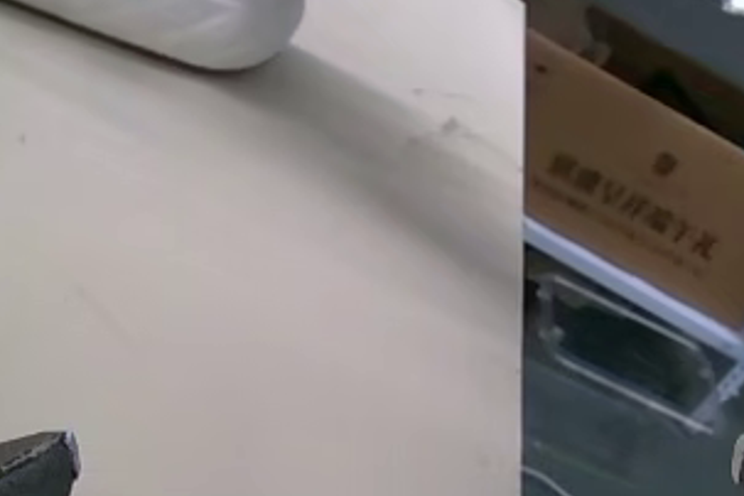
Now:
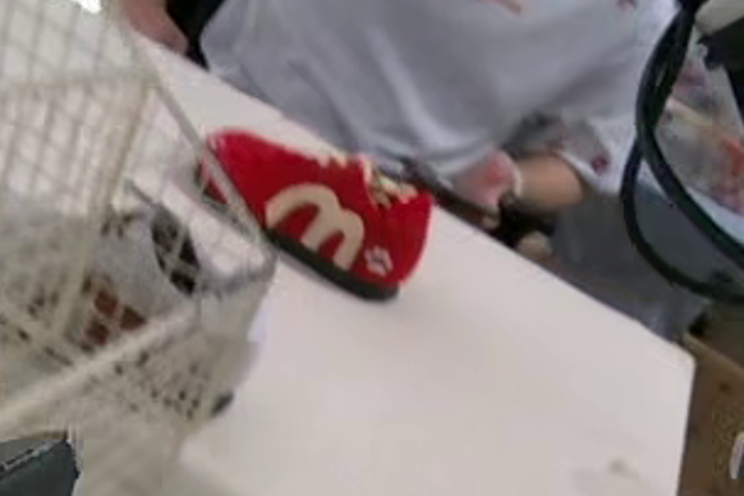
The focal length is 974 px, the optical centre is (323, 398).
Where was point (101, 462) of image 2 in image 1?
out of view
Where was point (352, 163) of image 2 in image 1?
out of view
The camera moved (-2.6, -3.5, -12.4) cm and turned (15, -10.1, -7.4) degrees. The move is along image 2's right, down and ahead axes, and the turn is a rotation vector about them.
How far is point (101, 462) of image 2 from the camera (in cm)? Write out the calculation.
Same point in image 1: out of view, so can't triangulate
Depth by eye ≈ 38.0 cm
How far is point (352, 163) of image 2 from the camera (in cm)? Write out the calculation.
Same point in image 1: out of view, so can't triangulate
Depth by eye ≈ 59.4 cm
